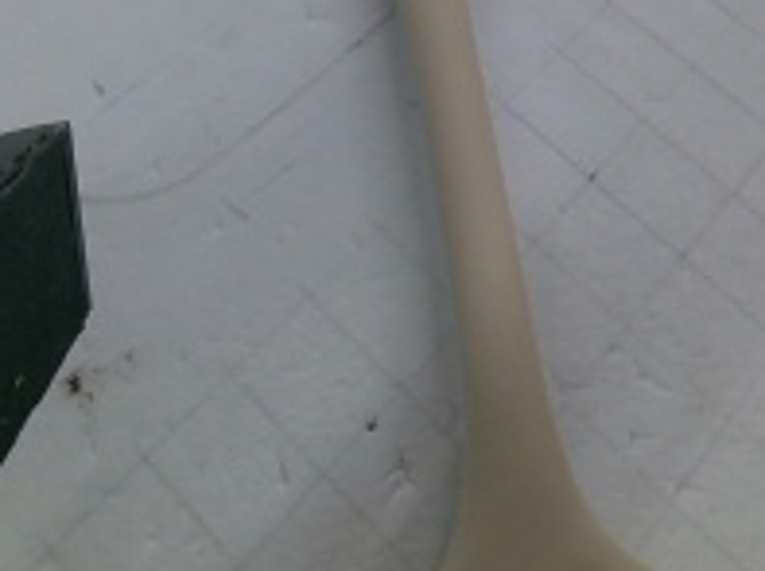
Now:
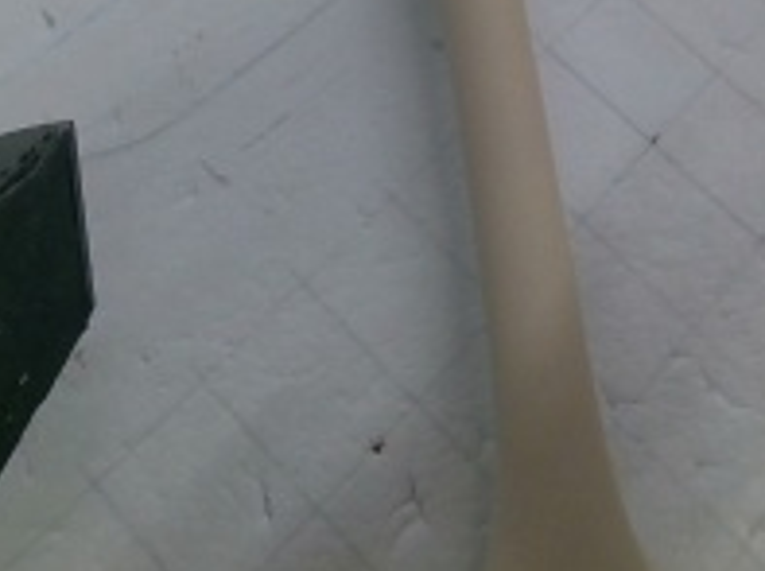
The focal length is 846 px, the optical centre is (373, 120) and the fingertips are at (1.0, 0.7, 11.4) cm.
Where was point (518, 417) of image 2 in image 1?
[484, 399]
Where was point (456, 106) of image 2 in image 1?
[429, 152]
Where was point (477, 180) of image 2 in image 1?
[447, 211]
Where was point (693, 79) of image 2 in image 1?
[623, 127]
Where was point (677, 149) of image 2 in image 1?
[611, 184]
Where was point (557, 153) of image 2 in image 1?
[512, 188]
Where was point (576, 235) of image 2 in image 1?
[529, 254]
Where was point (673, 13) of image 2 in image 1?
[606, 74]
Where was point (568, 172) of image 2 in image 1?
[522, 204]
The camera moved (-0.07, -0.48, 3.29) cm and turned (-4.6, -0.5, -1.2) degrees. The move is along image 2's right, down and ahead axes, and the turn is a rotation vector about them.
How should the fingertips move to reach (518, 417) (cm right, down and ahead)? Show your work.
Match in image 1: (484, 399)
Lens distortion: small
With the camera's turn undone = (484, 399) rotated by (4.6, 0.5, 1.2) degrees = (484, 328)
Parallax in y = 328 - 417 = -89 px
Pixels from centre = 328 - 120 = 208 px
Depth = (focal length * move down - pixels from centre * move ahead) / parallax = (846 * (-0.48) - 208 * 3.29) / (-89) = (-406.08 - 684.32) / (-89) = -1090.4 / (-89) = 12.3 cm
Right of the camera = (x - centre x) * depth / focal length = (518 - 373) * 12.3 / 846 = 2.1 cm
Down from the camera = (y - centre y) * depth / focal length = (417 - 120) * 12.3 / 846 = 4.3 cm
Offset = (right, down, depth) - fingertips = (2.1, 4.3, 12.3) - (1.0, 0.7, 11.4) = (1.1, 3.6, 0.9) cm
Is that point where the fingertips would close? no
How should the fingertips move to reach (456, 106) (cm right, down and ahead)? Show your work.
Match in image 1: (429, 152)
Lens distortion: small
With the camera's turn undone = (429, 152) rotated by (4.6, 0.5, 1.2) degrees = (436, 85)
Parallax in y = 85 - 106 = -21 px
Pixels from centre = 85 - 120 = -35 px
Depth = (focal length * move down - pixels from centre * move ahead) / parallax = (846 * (-0.48) - (-35) * 3.29) / (-21) = (-406.08 - (-115.15)) / (-21) = -290.93 / (-21) = 13.9 cm
Right of the camera = (x - centre x) * depth / focal length = (456 - 373) * 13.9 / 846 = 1.4 cm
Down from the camera = (y - centre y) * depth / focal length = (106 - 120) * 13.9 / 846 = -0.2 cm
Offset = (right, down, depth) - fingertips = (1.4, -0.2, 13.9) - (1.0, 0.7, 11.4) = (0.4, -0.9, 2.5) cm
Is that point where the fingertips would close? no
